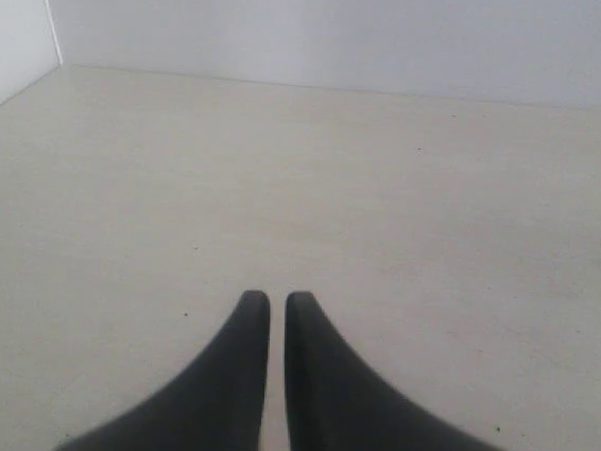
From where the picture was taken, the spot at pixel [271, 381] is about 32 centimeters away.
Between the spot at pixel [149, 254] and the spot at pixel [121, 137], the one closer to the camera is the spot at pixel [149, 254].
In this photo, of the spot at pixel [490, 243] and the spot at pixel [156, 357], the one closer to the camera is the spot at pixel [156, 357].
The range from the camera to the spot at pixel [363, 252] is 41 centimeters.
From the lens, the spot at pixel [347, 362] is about 9 centimeters away.
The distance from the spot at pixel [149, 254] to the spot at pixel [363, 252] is 17 centimeters.
